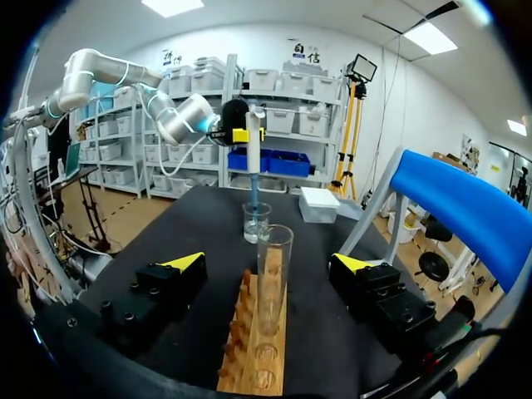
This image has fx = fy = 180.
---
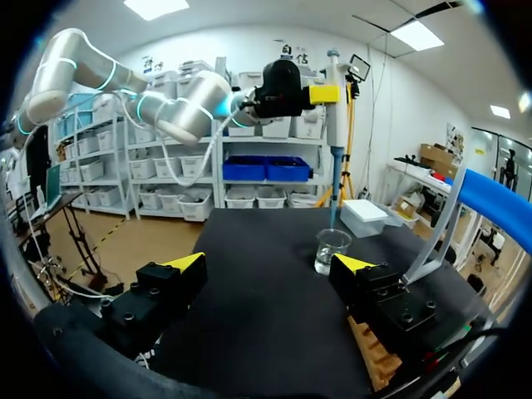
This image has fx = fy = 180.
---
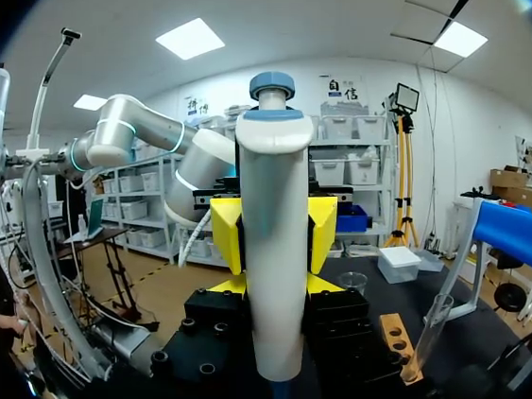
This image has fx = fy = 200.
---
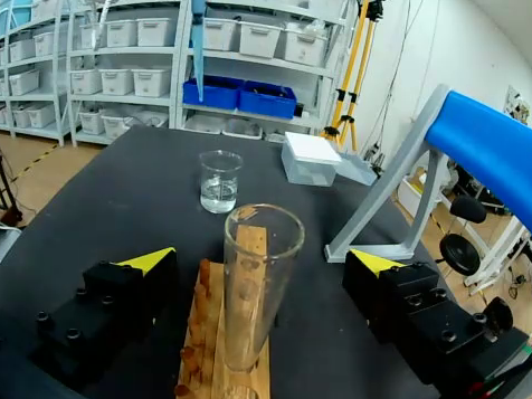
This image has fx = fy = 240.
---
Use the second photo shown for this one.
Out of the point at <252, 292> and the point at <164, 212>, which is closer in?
The point at <252, 292>, by the look of it.
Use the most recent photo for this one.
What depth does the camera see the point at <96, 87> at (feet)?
Close to 5.0 ft.
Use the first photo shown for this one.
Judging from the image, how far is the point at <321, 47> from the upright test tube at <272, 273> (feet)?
It's about 8.7 ft.
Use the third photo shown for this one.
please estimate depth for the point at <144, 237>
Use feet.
Roughly 8.3 ft.
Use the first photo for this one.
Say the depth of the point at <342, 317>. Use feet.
I'd say 0.7 ft.
